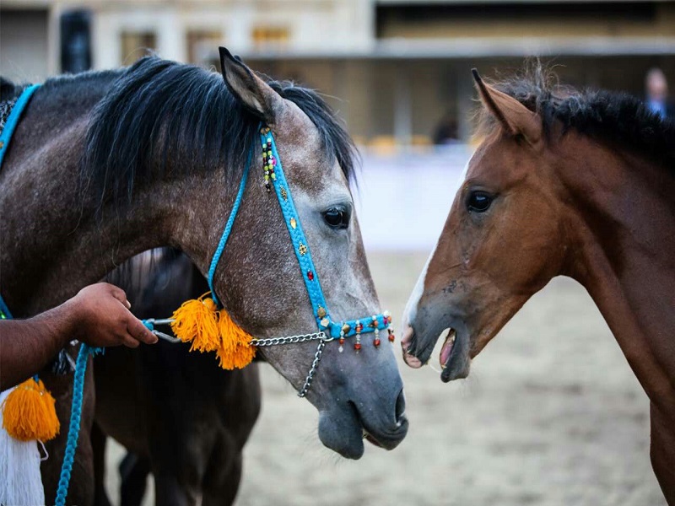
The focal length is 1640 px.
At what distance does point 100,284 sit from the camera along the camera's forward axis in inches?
175

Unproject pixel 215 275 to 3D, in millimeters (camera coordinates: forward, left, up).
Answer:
(4793, 357, -66)

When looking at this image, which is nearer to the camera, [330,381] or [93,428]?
[330,381]

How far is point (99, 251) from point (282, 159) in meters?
0.68

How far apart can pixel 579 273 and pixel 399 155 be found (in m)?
23.7

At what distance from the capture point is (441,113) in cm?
3347

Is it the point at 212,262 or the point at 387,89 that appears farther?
the point at 387,89

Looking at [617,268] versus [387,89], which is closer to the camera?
[617,268]

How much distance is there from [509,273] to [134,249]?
46.9 inches

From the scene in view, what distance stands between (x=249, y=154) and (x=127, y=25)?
122 feet

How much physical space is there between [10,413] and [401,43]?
38225mm

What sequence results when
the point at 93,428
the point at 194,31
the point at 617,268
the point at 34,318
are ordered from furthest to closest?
the point at 194,31, the point at 93,428, the point at 617,268, the point at 34,318

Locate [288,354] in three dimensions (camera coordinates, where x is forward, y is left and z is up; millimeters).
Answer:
(4723, 143, -294)

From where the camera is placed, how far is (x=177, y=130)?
488 cm

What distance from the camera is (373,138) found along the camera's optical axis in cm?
3291

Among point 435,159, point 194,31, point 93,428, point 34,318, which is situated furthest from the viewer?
point 194,31

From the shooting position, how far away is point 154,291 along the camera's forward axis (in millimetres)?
6750

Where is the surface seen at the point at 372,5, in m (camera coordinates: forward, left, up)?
(41.75, -0.89, 6.32)

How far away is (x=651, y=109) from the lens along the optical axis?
5.29 meters

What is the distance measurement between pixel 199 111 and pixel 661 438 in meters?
1.70

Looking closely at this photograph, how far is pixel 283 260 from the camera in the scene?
4.66 m

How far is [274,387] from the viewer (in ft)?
48.2

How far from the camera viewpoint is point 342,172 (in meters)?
5.02
